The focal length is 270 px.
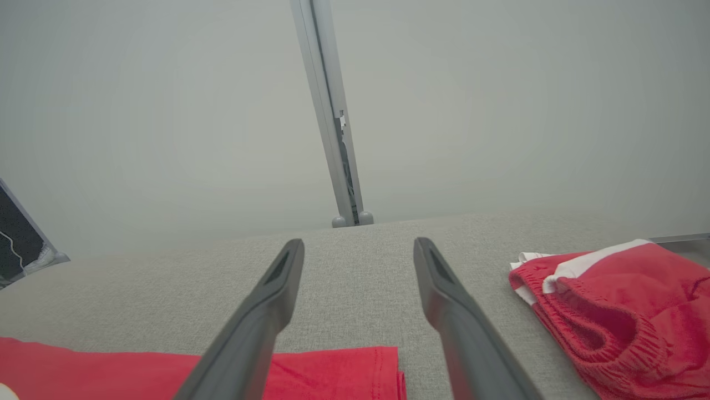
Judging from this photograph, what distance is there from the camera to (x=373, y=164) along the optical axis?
0.69 metres

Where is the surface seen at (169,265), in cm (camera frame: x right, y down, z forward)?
(-28.7, 6.9, 41.9)

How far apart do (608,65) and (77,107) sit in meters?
1.23

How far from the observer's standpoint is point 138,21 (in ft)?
1.84

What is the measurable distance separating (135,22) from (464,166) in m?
0.81

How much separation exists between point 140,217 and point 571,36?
1.17m

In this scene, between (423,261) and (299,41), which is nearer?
(423,261)

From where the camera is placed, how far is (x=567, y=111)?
579mm

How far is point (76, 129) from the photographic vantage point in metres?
0.69

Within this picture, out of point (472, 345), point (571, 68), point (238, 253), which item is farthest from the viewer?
point (571, 68)

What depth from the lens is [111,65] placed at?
607 mm

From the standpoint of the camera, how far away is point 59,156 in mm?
725

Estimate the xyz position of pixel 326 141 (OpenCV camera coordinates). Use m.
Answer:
(-0.065, -0.196, 0.664)

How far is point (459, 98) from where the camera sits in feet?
1.94

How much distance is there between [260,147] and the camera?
680 mm

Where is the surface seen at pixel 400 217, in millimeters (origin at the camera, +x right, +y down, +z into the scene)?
(128, -11, 750)

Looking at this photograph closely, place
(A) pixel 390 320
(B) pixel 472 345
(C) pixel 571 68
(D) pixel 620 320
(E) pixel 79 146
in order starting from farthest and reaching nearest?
(E) pixel 79 146
(C) pixel 571 68
(A) pixel 390 320
(D) pixel 620 320
(B) pixel 472 345

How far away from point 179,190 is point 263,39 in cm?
46.0

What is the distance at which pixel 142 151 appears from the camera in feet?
2.31

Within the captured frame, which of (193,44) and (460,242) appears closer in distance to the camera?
(460,242)

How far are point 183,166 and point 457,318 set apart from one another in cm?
82.3

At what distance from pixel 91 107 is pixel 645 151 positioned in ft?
4.41
